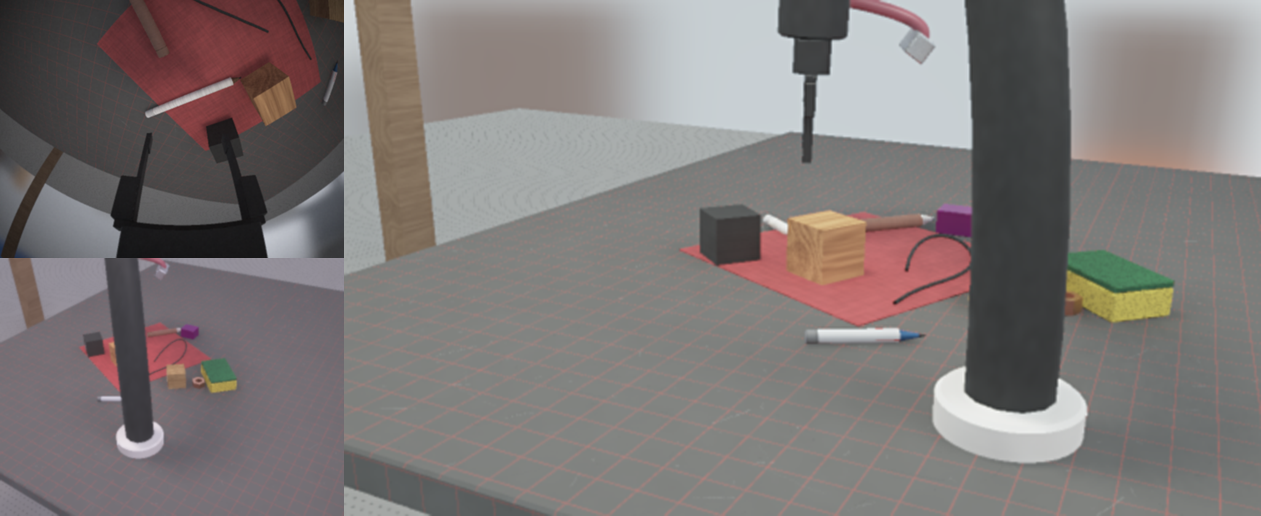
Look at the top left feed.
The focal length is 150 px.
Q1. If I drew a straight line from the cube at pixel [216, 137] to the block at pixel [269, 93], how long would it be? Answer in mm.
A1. 101

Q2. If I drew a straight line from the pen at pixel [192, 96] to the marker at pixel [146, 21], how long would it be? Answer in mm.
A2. 112

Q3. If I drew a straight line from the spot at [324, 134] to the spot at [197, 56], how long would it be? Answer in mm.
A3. 371

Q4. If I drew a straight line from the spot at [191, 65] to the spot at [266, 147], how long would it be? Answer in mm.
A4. 231

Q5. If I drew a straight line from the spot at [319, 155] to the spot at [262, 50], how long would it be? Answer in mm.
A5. 400

